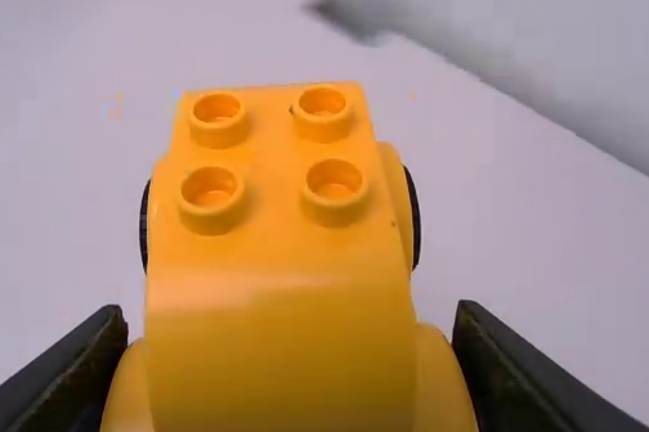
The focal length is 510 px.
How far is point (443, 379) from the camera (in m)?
0.079
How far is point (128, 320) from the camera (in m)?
0.260
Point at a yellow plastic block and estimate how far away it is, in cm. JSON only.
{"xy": [280, 320], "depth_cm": 6.1}
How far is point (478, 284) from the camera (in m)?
0.270
